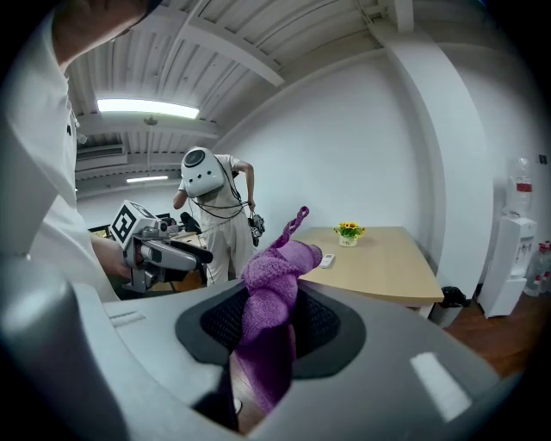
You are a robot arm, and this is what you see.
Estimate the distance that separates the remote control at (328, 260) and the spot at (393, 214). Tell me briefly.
Just about 0.88 meters.

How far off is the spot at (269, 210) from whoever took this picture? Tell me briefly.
Roughly 1.92 meters from the viewpoint.

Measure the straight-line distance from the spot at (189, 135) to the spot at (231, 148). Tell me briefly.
1.21 meters

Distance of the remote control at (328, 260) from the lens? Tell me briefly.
Maybe 0.66 meters.

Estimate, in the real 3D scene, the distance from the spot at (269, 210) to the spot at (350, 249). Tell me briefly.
About 1.33 meters, straight-line.

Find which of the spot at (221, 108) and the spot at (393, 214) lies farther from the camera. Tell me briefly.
Probably the spot at (221, 108).

